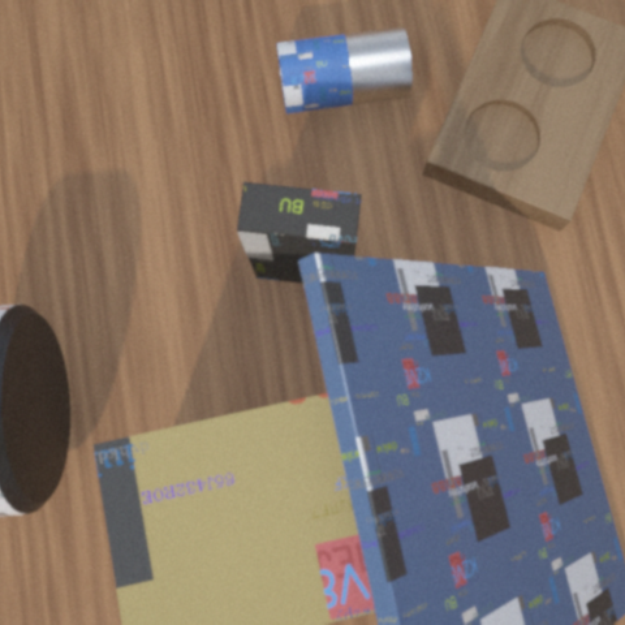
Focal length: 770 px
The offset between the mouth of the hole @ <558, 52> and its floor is 0.6 centimeters.
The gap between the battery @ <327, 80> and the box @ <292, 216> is 6.1 centimeters.
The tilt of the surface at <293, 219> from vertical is 90°.
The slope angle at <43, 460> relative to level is 90°.
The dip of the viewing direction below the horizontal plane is 79°.
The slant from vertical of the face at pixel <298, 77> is 61°.
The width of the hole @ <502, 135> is 3.6 centimeters.
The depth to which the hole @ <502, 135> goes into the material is 0.5 centimeters.
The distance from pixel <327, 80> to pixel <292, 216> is 9.9 centimeters.
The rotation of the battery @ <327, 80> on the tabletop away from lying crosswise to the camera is 8°.
